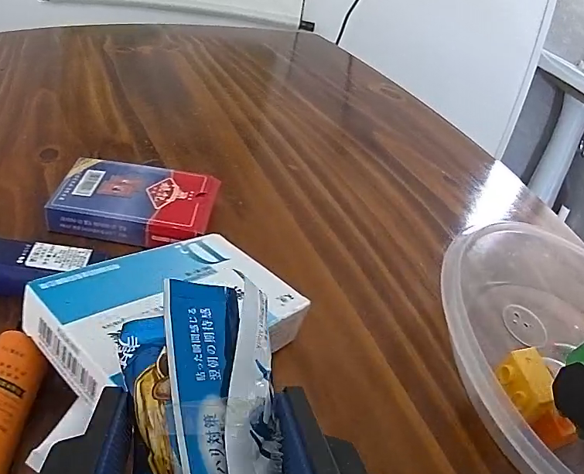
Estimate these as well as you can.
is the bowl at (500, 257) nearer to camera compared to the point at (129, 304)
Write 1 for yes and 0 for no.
0
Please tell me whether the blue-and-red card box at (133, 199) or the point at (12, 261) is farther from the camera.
That's the blue-and-red card box.
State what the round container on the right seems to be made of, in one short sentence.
It seems to be made of clear plastic.
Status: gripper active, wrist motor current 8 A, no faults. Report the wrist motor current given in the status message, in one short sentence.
The wrist motor current is 8 A.
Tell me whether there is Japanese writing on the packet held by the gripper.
Yes, there is.
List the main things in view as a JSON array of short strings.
["blue and white packet with Japanese text", "blue and white box", "red and blue box", "dark blue box with a white label", "orange cylindrical object", "clear container", "toy bricks", "wooden table", "black gripper fingers"]
